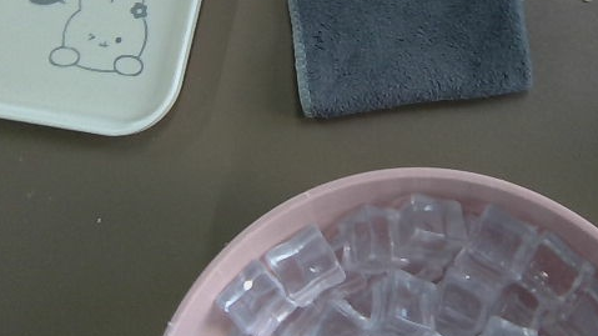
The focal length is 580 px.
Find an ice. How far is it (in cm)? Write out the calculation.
Position in the image: (302, 261)
Edges: (288, 239), (321, 290)
Size in the image = sqrt((321 - 288)^2 + (290 - 239)^2) = 61 px
Actual size: about 2.6 cm
Depth = focal length * actual size / size in the image = 580 * 2.6 / 61 = 24.7 cm
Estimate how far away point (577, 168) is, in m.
0.294
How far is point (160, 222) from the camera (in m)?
0.316
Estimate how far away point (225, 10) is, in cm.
33.5
